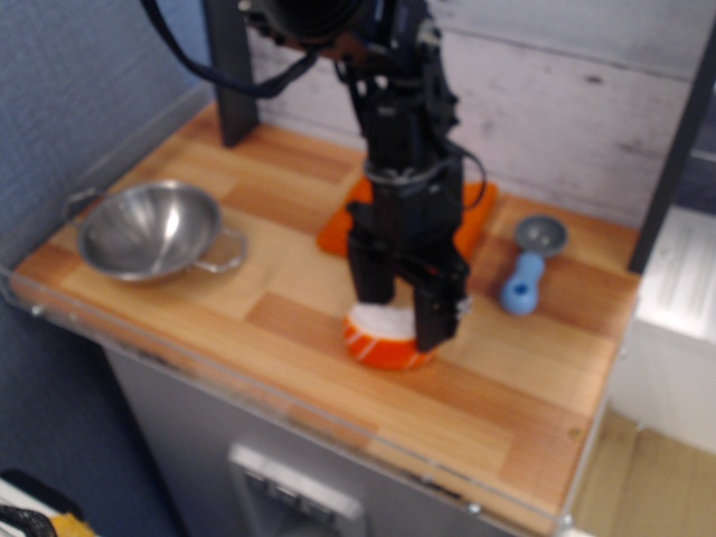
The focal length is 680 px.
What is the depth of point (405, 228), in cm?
36.6
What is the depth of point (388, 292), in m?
0.443
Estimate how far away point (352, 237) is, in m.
0.415
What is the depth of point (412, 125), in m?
0.334
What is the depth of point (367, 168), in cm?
35.8
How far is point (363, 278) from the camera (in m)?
0.422
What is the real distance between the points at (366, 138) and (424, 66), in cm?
5.2
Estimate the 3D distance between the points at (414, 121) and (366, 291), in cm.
13.1
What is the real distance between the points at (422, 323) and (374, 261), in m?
0.059
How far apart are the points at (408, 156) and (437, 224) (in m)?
0.052
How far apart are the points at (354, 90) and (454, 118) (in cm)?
5.9
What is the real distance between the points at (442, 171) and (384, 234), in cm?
4.8
